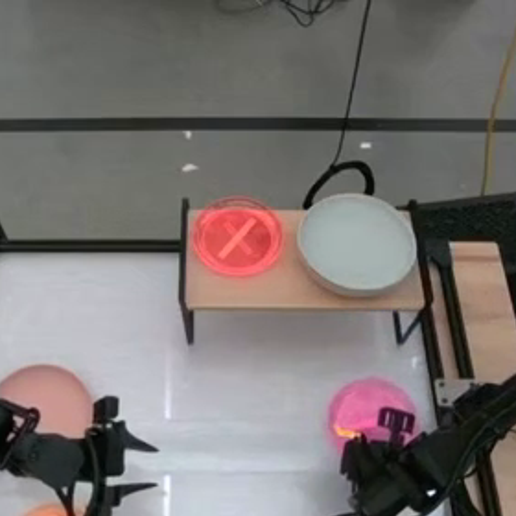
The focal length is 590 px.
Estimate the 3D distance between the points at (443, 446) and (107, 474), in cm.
42.5
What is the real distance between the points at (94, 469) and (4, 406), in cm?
14.0
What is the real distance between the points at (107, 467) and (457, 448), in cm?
43.9
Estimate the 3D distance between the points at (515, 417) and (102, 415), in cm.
52.3
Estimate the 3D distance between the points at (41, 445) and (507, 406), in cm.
55.5
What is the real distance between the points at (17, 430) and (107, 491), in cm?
15.3
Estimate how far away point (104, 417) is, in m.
0.818
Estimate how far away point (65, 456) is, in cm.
69.9
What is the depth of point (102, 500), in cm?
78.9
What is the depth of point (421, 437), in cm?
76.9
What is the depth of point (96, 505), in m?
0.779
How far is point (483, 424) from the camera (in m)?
0.716
